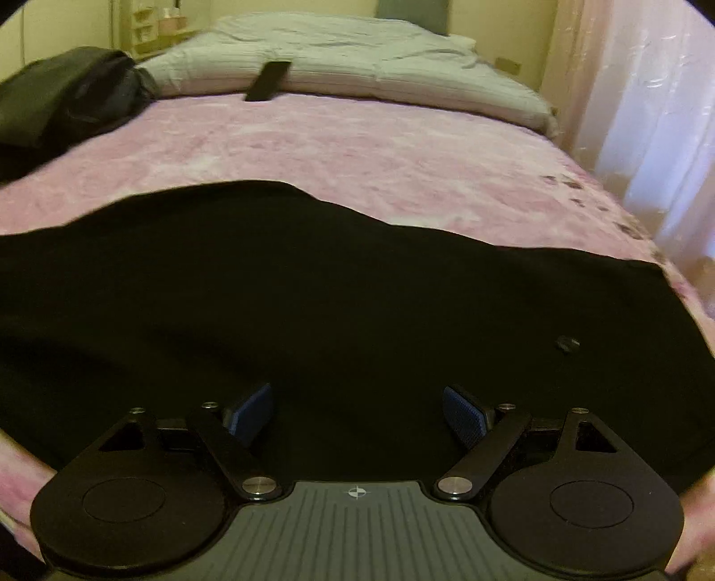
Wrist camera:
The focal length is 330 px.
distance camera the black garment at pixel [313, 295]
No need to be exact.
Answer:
21 cm
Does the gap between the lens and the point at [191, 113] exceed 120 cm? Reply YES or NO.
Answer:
NO
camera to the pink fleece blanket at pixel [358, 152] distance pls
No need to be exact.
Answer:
48 cm
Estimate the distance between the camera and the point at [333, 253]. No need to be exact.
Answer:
24 cm
